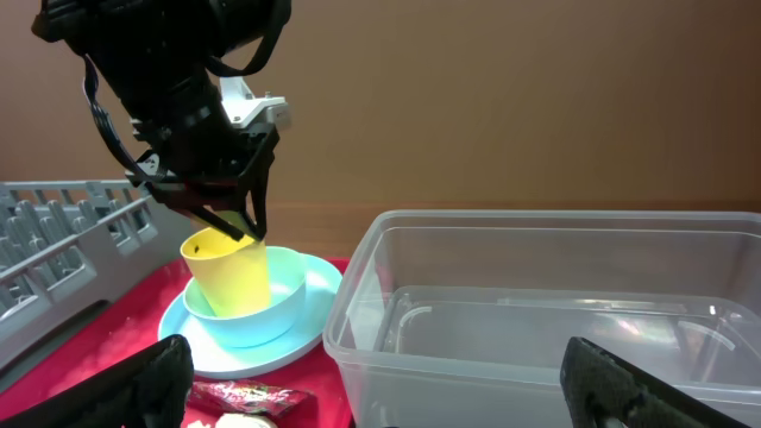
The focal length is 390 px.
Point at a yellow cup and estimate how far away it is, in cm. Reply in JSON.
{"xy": [226, 260], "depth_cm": 33.5}
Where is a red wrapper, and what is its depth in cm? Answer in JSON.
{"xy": [244, 396], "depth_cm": 28.9}
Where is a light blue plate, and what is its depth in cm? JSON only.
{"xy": [220, 363], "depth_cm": 32.9}
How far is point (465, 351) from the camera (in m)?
0.328
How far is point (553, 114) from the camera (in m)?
0.537
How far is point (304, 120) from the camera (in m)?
0.613
